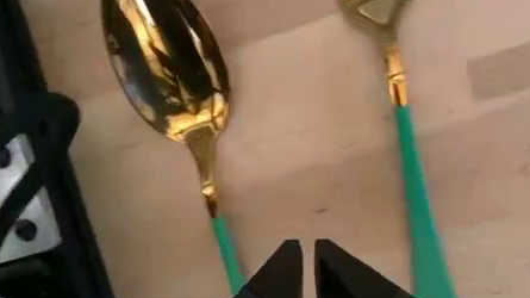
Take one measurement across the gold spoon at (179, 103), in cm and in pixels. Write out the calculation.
True size ≈ 3.9 cm
Edge pixels: (146, 122), (228, 78)
Apparent size = √((228 − 146)² + (122 − 78)²) = 93 px
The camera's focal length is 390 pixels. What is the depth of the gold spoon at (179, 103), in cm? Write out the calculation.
Distance = focal length × true size ÷ apparent size = 390 × 3.9 ÷ 93 = 16.4 cm
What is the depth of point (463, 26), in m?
0.138
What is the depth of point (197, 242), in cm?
17.7
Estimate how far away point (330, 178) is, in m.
0.160
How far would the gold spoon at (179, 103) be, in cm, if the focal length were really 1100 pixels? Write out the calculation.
Distance = focal length × true size ÷ apparent size = 1100 × 3.9 ÷ 93 = 46.1 cm
